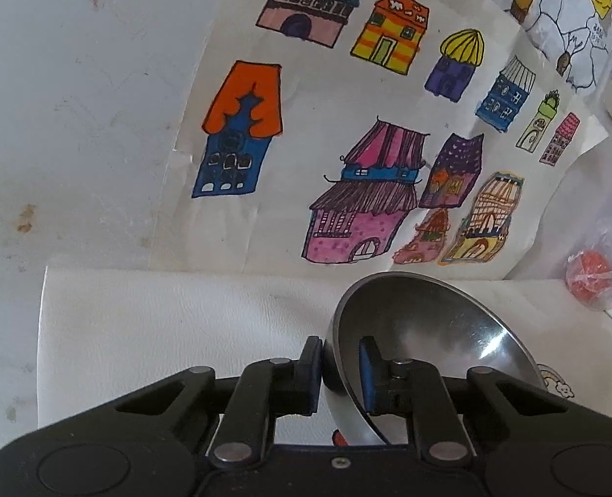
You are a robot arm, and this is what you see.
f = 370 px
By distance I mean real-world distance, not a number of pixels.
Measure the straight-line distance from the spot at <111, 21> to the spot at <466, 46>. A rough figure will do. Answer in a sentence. The estimated distance from the spot at <466, 46> to the spot at <111, 21> is 21 centimeters.
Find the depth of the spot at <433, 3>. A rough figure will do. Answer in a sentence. Relative to the camera, the spot at <433, 3> sits at a depth of 17 centimeters.
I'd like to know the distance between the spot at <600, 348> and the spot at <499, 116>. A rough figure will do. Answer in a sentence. The estimated distance from the spot at <499, 116> to the spot at <600, 348> is 32 centimeters.
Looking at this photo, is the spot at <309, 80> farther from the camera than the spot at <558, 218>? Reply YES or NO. NO
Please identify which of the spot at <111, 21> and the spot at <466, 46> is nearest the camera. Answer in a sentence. Looking at the spot at <111, 21> and the spot at <466, 46>, what sits nearer the lens is the spot at <111, 21>.
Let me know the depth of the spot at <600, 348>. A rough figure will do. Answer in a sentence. In this image, the depth of the spot at <600, 348> is roughly 33 centimeters.
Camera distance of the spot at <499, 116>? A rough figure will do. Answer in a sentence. Relative to the camera, the spot at <499, 116> sits at a depth of 25 centimeters.
